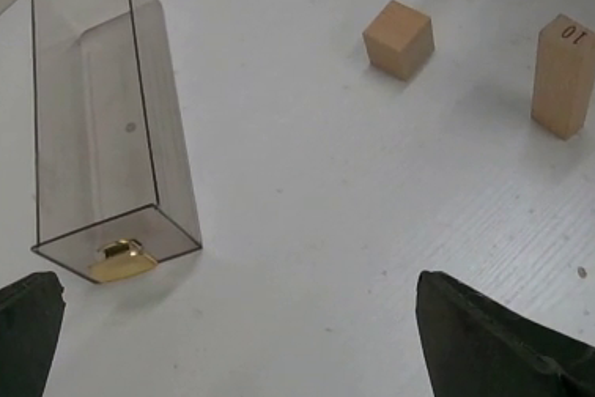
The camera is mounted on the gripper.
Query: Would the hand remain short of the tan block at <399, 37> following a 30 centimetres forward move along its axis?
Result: No.
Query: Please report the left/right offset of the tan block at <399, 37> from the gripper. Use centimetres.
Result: 9.0 right
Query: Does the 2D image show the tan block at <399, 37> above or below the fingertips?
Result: Above.
